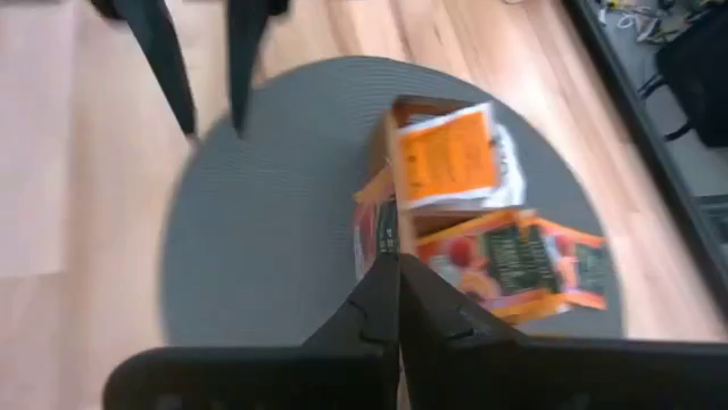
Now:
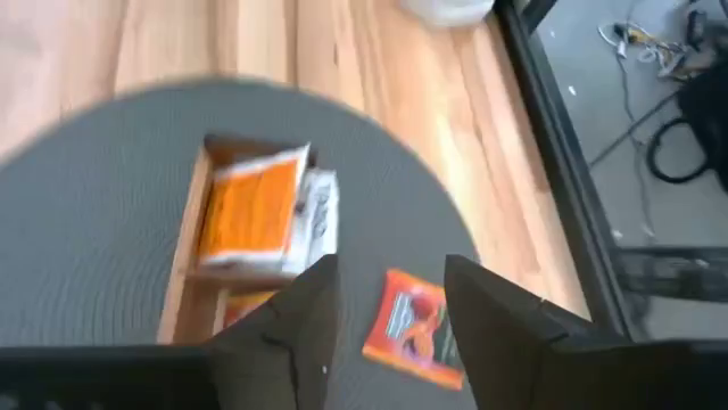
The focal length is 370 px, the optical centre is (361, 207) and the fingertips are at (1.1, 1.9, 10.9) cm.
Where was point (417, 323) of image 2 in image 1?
[562, 259]
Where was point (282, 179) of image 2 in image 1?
[471, 130]
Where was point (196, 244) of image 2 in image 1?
[404, 190]
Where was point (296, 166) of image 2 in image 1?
[482, 119]
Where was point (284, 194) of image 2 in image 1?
[479, 142]
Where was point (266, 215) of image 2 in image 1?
[465, 161]
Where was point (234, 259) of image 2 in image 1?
[442, 200]
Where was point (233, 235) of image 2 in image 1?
[435, 180]
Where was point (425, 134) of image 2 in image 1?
[523, 98]
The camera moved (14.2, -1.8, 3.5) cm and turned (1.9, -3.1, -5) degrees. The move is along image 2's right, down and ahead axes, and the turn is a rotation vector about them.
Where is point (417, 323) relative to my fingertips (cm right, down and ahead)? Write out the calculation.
Match in image 1: (562, 259)
Lens distortion: small
Corrected for the turn = (562, 259) rotated by (-1.9, 3.1, 5) degrees = (584, 292)
Shift in x = 584 - 417 = 167 px
Pixels from centre = 584 - 361 = 223 px
Depth = (focal length · move right - pixels from centre · move ahead) / shift = (370 · 14.2 - 223 · 3.5) / 167 = (5254 - 780.5) / 167 = 4473.5 / 167 = 26.8 cm
Right of the camera = (x - centre x) · depth / focal length = (417 - 361) · 26.8 / 370 = 4.1 cm
Down from the camera = (y - centre y) · depth / focal length = (323 - 207) · 26.8 / 370 = 8.4 cm
From the fingertips = (right, down, depth) - fingertips = (4.1, 8.4, 26.8) - (1.1, 1.9, 10.9) = (3.0, 6.5, 15.9) cm
Between the fingers? no
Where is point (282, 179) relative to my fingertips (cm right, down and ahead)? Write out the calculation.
Match in image 1: (471, 130)
Lens distortion: small
Corrected for the turn = (471, 130) rotated by (-1.9, 3.1, 5) degrees = (498, 152)
Shift in x = 498 - 282 = 216 px
Pixels from centre = 498 - 361 = 137 px
Depth = (focal length · move right - pixels from centre · move ahead) / shift = (370 · 14.2 - 137 · 3.5) / 216 = (5254 - 479.5) / 216 = 4774.5 / 216 = 22.1 cm
Right of the camera = (x - centre x) · depth / focal length = (282 - 361) · 22.1 / 370 = -4.7 cm
Down from the camera = (y - centre y) · depth / focal length = (179 - 207) · 22.1 / 370 = -1.7 cm
From the fingertips = (right, down, depth) - fingertips = (-4.7, -1.7, 22.1) - (1.1, 1.9, 10.9) = (-5.8, -3.6, 11.2) cm
Between the fingers? no
